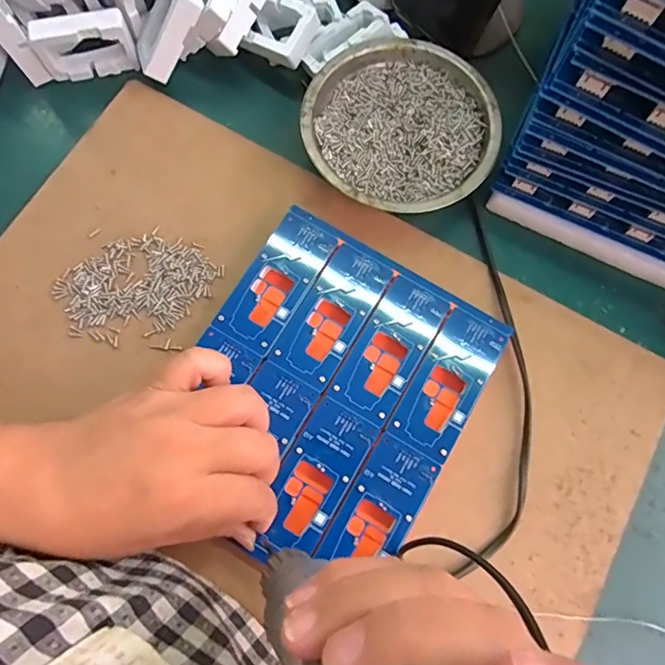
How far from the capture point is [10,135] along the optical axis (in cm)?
34.5

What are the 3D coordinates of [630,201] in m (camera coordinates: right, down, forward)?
(0.186, -0.082, 0.303)

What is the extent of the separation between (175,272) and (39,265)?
89 mm

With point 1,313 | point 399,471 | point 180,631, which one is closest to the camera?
point 180,631

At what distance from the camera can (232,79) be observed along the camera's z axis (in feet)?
1.23

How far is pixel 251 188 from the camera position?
33.8cm

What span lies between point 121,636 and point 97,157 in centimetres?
29.5

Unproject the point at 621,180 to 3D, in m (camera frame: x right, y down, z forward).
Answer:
(0.174, -0.092, 0.293)

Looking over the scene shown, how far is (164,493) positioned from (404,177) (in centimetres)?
23.9

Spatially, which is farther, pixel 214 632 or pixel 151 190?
pixel 151 190

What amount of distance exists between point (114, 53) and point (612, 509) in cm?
45.7

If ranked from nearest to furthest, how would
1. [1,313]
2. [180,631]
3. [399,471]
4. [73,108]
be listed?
[180,631] → [399,471] → [1,313] → [73,108]

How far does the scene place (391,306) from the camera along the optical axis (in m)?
0.30

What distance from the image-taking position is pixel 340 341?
29.5 cm

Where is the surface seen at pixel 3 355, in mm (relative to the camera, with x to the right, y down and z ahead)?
(-209, 15, 309)

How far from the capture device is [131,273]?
1.050 ft

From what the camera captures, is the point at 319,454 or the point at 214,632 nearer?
the point at 214,632

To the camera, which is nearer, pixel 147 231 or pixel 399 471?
pixel 399 471

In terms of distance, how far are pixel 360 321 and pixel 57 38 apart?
28.0 cm

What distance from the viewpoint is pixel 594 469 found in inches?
11.88

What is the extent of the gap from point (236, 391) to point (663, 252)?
11.49 inches

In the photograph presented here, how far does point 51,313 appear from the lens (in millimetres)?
313

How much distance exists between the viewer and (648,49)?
0.22m
